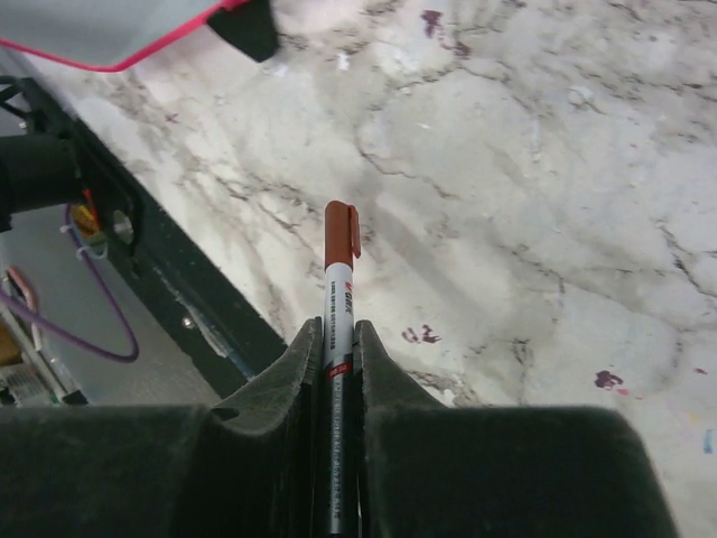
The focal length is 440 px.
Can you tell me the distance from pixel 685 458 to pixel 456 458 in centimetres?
18.0

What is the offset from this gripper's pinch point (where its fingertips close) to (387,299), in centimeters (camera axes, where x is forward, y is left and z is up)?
(7.6, -1.9, 0.5)

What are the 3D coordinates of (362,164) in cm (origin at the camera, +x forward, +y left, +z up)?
(20.6, 0.0, 5.1)

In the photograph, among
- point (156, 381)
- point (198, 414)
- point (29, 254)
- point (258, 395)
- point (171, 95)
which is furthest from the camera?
point (29, 254)

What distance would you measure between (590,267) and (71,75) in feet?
1.36

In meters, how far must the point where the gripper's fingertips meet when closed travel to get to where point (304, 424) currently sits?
0.06

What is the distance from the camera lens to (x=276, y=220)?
25.9 centimetres

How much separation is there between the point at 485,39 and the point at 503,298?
0.326 feet

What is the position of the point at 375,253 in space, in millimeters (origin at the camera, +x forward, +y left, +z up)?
(220, -7, 9)

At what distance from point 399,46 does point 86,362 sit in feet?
2.14

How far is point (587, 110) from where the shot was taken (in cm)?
14.2

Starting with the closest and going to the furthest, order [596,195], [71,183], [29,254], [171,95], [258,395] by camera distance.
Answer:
1. [258,395]
2. [596,195]
3. [171,95]
4. [71,183]
5. [29,254]

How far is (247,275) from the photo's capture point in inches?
11.71

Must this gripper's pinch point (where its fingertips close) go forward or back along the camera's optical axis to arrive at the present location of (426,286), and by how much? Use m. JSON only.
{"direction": "forward", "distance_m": 0.058}

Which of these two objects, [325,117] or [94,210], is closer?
[325,117]

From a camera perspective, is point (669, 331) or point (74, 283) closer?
point (669, 331)

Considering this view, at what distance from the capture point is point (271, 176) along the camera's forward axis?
0.25 m

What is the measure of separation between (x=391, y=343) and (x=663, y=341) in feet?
0.40

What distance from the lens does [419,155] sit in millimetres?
186

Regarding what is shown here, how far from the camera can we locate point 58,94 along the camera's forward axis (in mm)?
388

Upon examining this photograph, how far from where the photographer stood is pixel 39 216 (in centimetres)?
53.4

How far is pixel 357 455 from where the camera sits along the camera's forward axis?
102 millimetres

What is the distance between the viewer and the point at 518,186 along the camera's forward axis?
0.541ft

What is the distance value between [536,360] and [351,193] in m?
0.11

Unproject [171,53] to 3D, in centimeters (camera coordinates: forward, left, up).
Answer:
(26.7, 11.7, 13.4)

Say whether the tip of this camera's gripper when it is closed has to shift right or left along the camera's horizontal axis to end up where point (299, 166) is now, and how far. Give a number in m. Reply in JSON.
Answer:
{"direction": "left", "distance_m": 0.027}

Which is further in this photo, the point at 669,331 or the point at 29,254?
the point at 29,254
